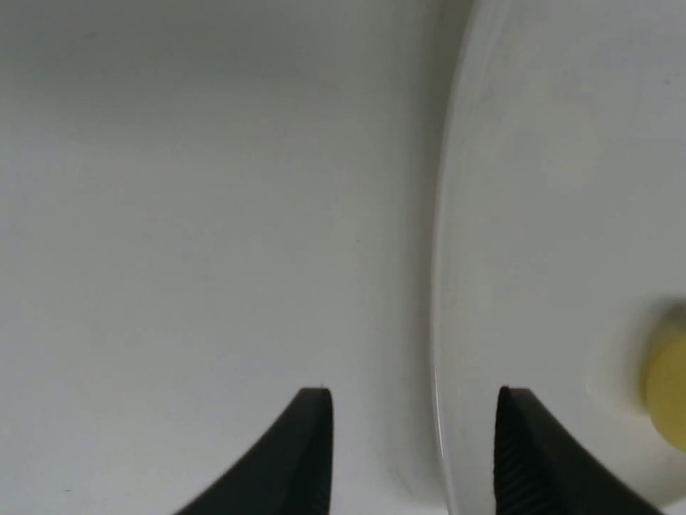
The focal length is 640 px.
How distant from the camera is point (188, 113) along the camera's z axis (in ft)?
0.618

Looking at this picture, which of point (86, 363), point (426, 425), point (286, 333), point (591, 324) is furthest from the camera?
point (591, 324)

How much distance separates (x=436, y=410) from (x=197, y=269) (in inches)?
4.13

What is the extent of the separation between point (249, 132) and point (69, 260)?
6.1 cm

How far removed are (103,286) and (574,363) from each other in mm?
188

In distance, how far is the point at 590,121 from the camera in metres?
0.251

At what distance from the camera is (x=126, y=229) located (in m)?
0.186

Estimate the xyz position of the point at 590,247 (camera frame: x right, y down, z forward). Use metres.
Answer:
(0.103, -0.004, 0.262)

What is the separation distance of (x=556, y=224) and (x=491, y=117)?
0.176 ft

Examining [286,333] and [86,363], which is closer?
[86,363]

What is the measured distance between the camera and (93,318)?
0.185 m

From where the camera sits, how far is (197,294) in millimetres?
197

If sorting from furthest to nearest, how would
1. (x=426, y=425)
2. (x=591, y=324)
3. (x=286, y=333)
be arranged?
(x=591, y=324), (x=426, y=425), (x=286, y=333)

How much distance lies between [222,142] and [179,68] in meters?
0.023

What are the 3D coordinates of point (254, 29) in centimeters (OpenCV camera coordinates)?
(-2.6, -6.7, 19.3)

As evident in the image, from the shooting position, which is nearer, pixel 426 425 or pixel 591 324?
pixel 426 425

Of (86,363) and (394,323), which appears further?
(394,323)

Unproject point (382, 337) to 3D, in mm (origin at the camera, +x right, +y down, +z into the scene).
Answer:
(14, 28, 227)

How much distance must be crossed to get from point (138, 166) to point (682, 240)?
0.236m

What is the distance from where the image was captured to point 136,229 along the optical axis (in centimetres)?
18.7

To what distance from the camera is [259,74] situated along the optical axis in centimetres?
19.5

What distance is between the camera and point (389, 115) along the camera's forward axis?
216 millimetres

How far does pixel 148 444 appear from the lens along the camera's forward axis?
7.77 inches
